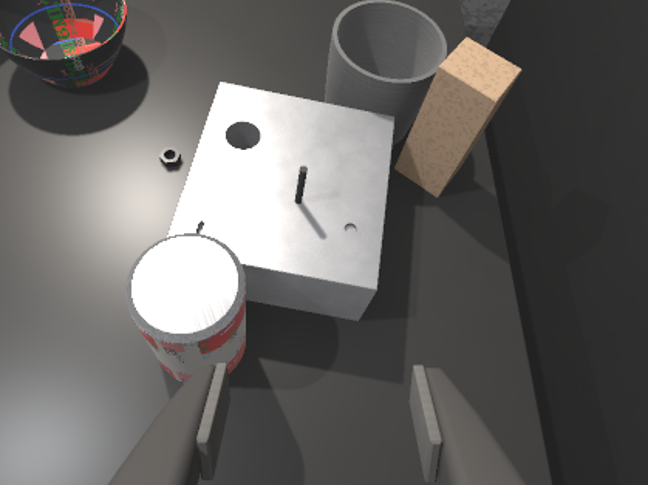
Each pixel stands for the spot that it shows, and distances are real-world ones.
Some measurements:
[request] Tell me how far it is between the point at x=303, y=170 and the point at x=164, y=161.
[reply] 6.7 inches
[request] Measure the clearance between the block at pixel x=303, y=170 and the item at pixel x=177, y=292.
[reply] 0.2 inches
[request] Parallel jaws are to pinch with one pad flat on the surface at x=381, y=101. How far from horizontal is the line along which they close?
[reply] 2 degrees
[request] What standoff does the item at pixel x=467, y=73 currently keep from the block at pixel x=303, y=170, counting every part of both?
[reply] 0.7 inches
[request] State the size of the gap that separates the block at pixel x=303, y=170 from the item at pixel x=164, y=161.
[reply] 1.2 inches
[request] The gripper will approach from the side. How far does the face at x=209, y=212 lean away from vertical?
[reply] 90 degrees
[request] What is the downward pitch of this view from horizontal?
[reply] 63 degrees
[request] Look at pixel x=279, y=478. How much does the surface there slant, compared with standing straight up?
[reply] 90 degrees
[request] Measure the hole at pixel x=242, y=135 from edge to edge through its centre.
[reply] 1.1 inches
